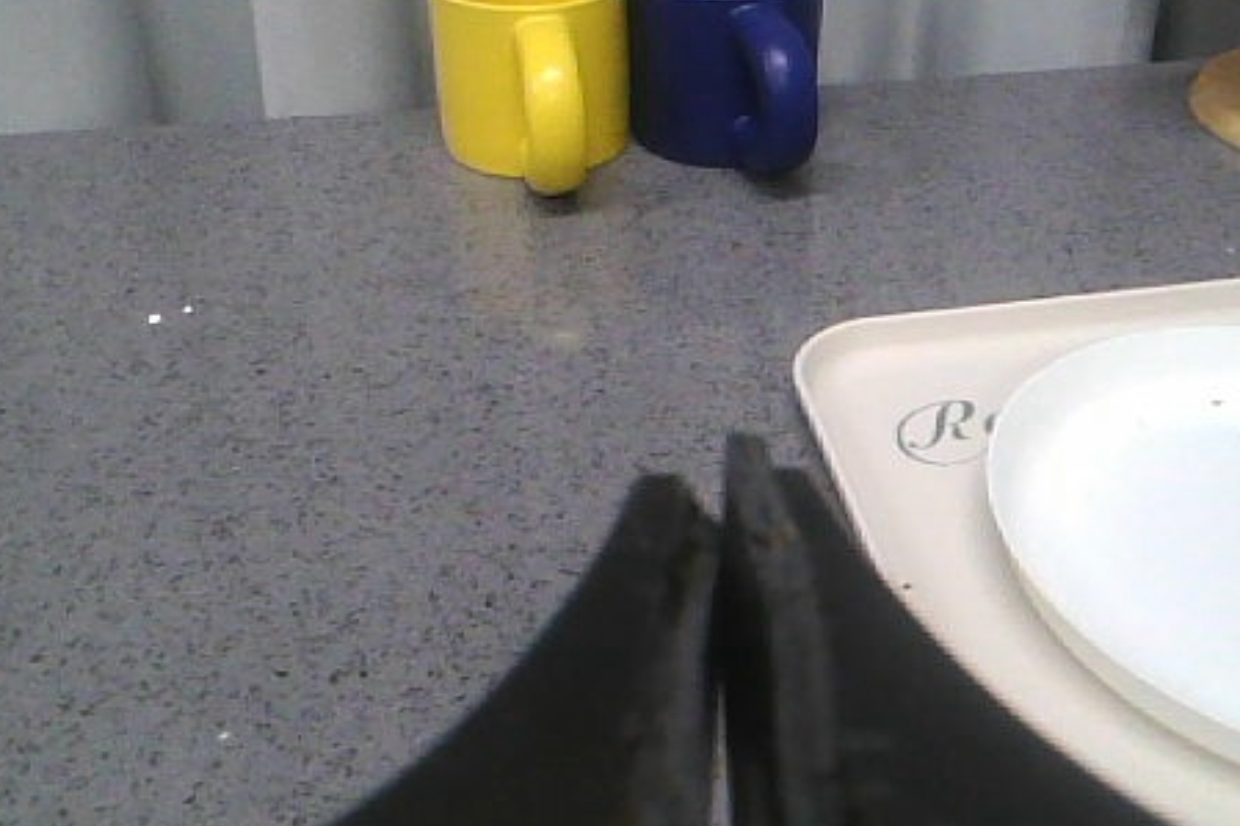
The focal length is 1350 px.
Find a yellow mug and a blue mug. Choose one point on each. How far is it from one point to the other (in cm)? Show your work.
Yellow mug: pixel (526, 17), depth ~ 56.3 cm
Blue mug: pixel (722, 9), depth ~ 57.2 cm
Difference across the image ~ 8.2 cm
Depth difference = 57.2 - 56.3 = 0.9 cm
Straight-line distance = sqrt(difference across the image**2 + depth difference**2) = sqrt(8.2**2 + 0.9**2) = 8.2 cm
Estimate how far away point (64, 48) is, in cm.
63.7
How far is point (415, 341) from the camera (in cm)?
48.8
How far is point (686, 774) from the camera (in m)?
0.081
